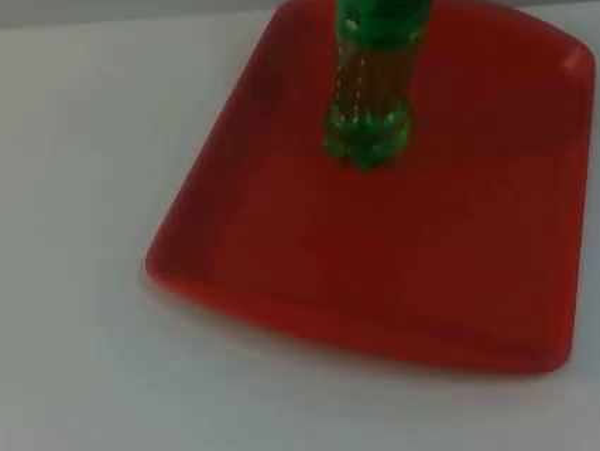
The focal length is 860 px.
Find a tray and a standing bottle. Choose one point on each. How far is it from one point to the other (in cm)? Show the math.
Tray: pixel (452, 258), depth ~ 55.2 cm
Standing bottle: pixel (374, 75), depth ~ 55.3 cm
Difference in the image plane ~ 12.6 cm
Depth difference = 55.3 - 55.2 = 0.1 cm
Total distance = sqrt(difference in the image plane**2 + depth difference**2) = sqrt(12.6**2 + 0.1**2) = 12.6 cm
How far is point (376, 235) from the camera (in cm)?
56.5
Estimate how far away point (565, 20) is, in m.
0.74
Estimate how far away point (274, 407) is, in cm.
48.2
